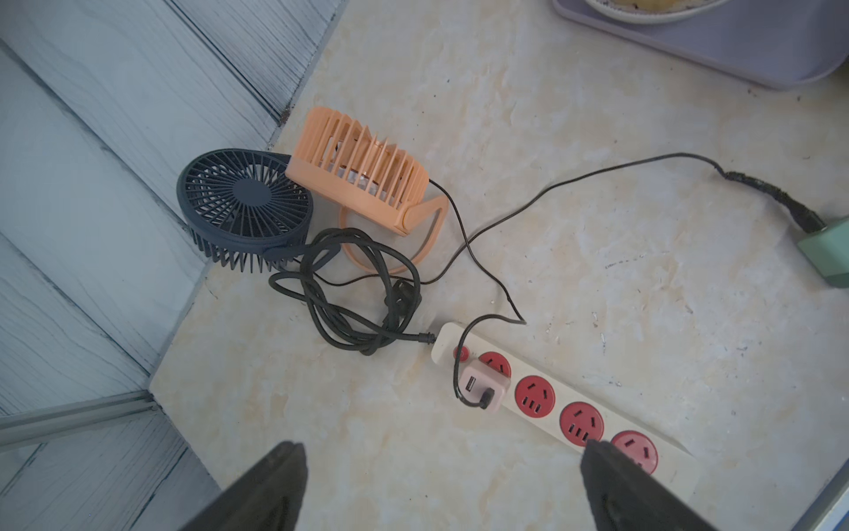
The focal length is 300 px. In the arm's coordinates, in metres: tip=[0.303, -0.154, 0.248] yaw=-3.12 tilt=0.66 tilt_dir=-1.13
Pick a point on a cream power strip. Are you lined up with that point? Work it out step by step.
Cream power strip: pixel (533, 398)
Going straight down, the gripper lands at: (500, 364)
Offset right in the image ≈ 0.030 m
Offset up in the image ≈ -0.028 m
Image right, in the arm's axes = (cos(yaw), sin(yaw)) = (cos(-3.12), sin(-3.12)) = (-1.000, -0.022)
Image up, in the arm's axes = (-sin(yaw), cos(yaw)) = (0.022, -1.000)
Move = offset right × image right + offset up × image up = 0.030 × (-1.000, -0.022) + (-0.028) × (0.022, -1.000) = (-0.031, 0.027) m
New position = tip + move = (0.303, -0.154) + (-0.031, 0.027) = (0.272, -0.127) m
Length of the move = √((-0.031)² + 0.027²) = 0.041 m
Lined up (within 0.02 m)? 0.041 ≥ 0.02, so no
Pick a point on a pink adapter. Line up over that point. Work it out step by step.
Pink adapter: pixel (484, 383)
Going straight down, the gripper lands at: (500, 364)
Offset right in the image ≈ -0.008 m
Offset up in the image ≈ -0.009 m
Image right, in the arm's axes = (cos(yaw), sin(yaw)) = (cos(-3.12), sin(-3.12)) = (-1.000, -0.022)
Image up, in the arm's axes = (-sin(yaw), cos(yaw)) = (0.022, -1.000)
Move = offset right × image right + offset up × image up = -0.008 × (-1.000, -0.022) + (-0.009) × (0.022, -1.000) = (0.008, 0.009) m
New position = tip + move = (0.303, -0.154) + (0.008, 0.009) = (0.311, -0.145) m
Length of the move = √(0.008² + 0.009²) = 0.012 m
Already lined up (within 0.02 m)? 0.012 < 0.02, so yes
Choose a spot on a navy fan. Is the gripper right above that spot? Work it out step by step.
Navy fan: pixel (247, 207)
Going straight down, the gripper lands at: (500, 364)
Offset right in the image ≈ -0.249 m
Offset up in the image ≈ 0.154 m
Image right, in the arm's axes = (cos(yaw), sin(yaw)) = (cos(-3.12), sin(-3.12)) = (-1.000, -0.022)
Image up, in the arm's axes = (-sin(yaw), cos(yaw)) = (0.022, -1.000)
Move = offset right × image right + offset up × image up = -0.249 × (-1.000, -0.022) + 0.154 × (0.022, -1.000) = (0.252, -0.149) m
New position = tip + move = (0.303, -0.154) + (0.252, -0.149) = (0.555, -0.303) m
Length of the move = √(0.252² + (-0.149)²) = 0.293 m
Lined up (within 0.02 m)? 0.293 ≥ 0.02, so no
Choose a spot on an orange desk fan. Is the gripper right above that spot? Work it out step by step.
Orange desk fan: pixel (362, 170)
Going straight down, the gripper lands at: (500, 364)
Offset right in the image ≈ -0.096 m
Offset up in the image ≈ 0.156 m
Image right, in the arm's axes = (cos(yaw), sin(yaw)) = (cos(-3.12), sin(-3.12)) = (-1.000, -0.022)
Image up, in the arm's axes = (-sin(yaw), cos(yaw)) = (0.022, -1.000)
Move = offset right × image right + offset up × image up = -0.096 × (-1.000, -0.022) + 0.156 × (0.022, -1.000) = (0.099, -0.154) m
New position = tip + move = (0.303, -0.154) + (0.099, -0.154) = (0.402, -0.308) m
Length of the move = √(0.099² + (-0.154)²) = 0.183 m
Lined up (within 0.02 m)? 0.183 ≥ 0.02, so no
